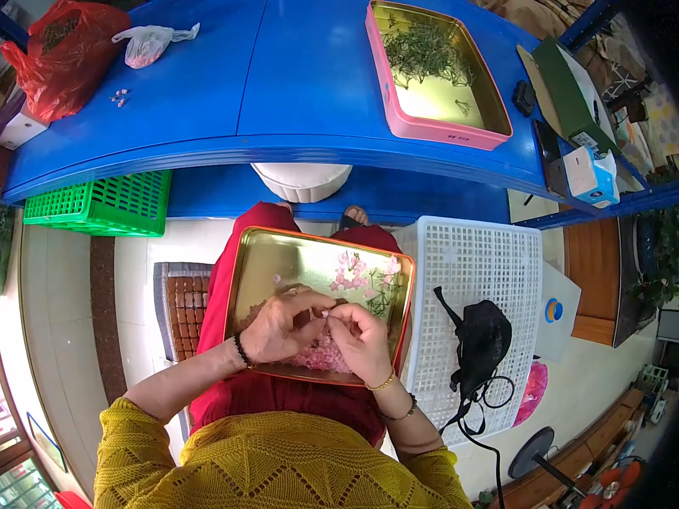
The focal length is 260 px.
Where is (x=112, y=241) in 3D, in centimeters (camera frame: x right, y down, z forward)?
(-102.5, -6.3, 85.0)

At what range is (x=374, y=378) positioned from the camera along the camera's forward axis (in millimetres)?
296

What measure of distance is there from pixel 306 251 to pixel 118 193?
1.972 ft

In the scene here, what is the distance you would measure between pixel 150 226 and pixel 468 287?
0.99 metres

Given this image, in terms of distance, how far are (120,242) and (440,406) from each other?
138.0 cm

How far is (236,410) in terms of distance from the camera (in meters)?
0.29

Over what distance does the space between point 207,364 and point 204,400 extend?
0.503ft

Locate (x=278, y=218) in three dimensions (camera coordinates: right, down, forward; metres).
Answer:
(-0.102, -0.061, 0.428)

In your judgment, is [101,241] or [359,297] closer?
[359,297]

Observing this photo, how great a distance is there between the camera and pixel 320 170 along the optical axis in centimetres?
63.1

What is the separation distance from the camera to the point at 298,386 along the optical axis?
332 mm

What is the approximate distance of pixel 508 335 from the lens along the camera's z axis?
50.2 cm

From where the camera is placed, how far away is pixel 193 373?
243 mm

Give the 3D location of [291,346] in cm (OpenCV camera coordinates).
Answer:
(-5.3, 10.4, 27.8)

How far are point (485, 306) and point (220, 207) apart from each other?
0.90 m

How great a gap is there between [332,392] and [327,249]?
21.5cm

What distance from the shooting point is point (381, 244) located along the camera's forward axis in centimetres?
48.5

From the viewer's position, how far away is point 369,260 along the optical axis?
15.55 inches

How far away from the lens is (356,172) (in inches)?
32.88

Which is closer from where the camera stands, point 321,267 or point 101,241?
point 321,267
